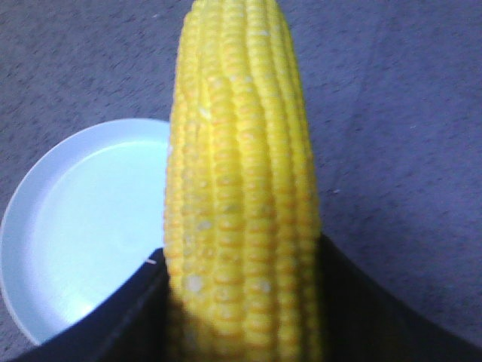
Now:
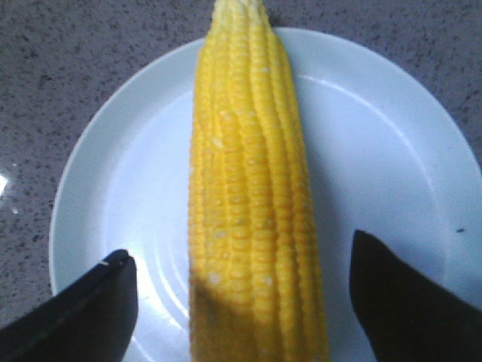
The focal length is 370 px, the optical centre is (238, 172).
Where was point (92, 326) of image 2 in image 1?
on the gripper
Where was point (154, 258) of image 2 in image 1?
[63, 264]
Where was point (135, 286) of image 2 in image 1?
on the gripper
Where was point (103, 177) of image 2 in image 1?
[28, 217]
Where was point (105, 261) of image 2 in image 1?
on the gripper
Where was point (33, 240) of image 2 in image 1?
out of view
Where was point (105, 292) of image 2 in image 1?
on the gripper
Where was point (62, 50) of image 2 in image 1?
out of view
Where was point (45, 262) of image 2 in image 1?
out of view
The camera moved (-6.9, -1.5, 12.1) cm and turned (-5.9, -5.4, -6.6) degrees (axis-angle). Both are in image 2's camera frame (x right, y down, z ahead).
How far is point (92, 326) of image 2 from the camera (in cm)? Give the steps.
Match in image 1: it moves with the camera, so can't triangulate
Estimated depth ≈ 8.6 cm
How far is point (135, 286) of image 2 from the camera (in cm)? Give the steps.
Match in image 1: it moves with the camera, so can't triangulate
Estimated depth ≈ 11.5 cm
